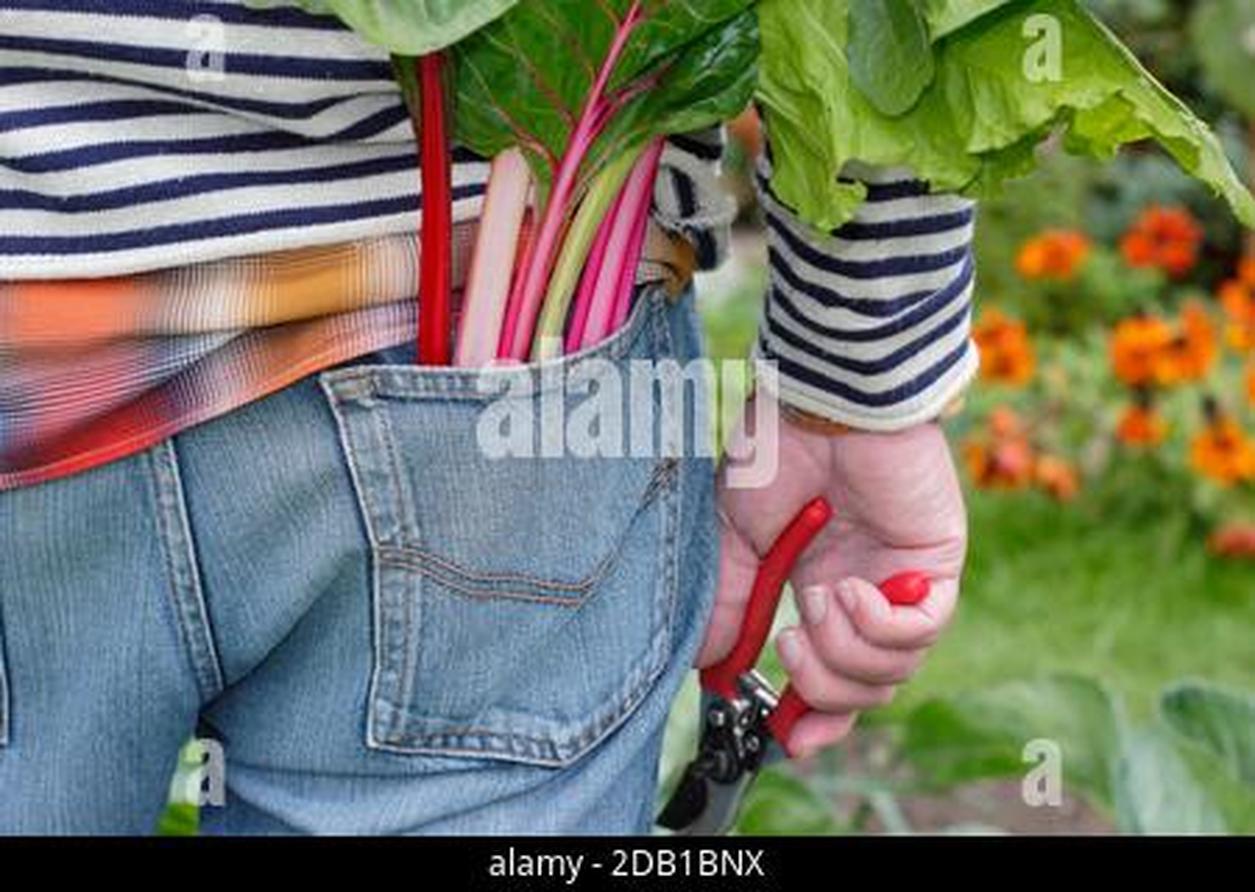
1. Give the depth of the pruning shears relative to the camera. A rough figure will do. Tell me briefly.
The camera sees the pruning shears at a depth of 1.5 m.
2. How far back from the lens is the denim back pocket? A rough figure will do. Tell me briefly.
The z-distance from the camera to the denim back pocket is 1.3 m.
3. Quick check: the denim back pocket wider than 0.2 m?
nope
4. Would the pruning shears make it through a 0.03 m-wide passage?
nope
